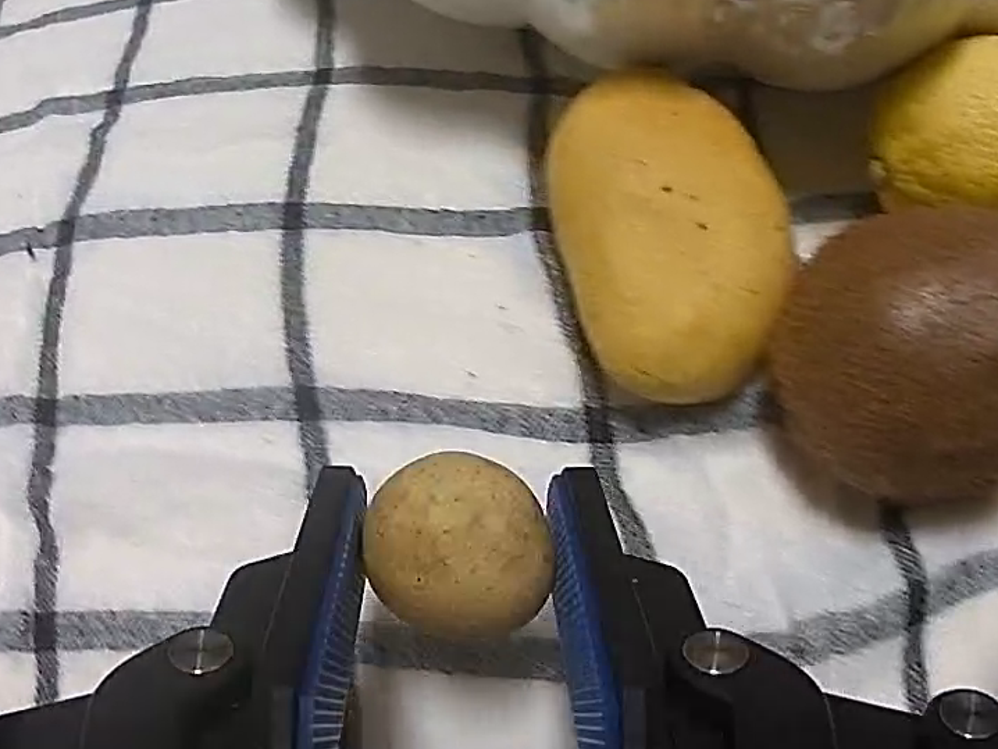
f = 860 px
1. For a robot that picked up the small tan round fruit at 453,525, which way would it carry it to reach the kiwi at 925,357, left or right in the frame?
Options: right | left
right
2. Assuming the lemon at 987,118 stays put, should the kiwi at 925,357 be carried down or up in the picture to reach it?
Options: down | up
up
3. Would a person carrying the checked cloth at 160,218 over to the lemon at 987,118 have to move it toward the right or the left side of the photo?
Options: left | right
right
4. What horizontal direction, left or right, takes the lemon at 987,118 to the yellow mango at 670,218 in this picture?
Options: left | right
left
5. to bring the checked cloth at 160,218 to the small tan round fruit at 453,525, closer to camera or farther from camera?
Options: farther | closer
closer
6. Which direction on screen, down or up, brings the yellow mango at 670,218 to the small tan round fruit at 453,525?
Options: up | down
down
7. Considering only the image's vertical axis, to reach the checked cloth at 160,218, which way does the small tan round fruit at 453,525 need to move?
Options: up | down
up
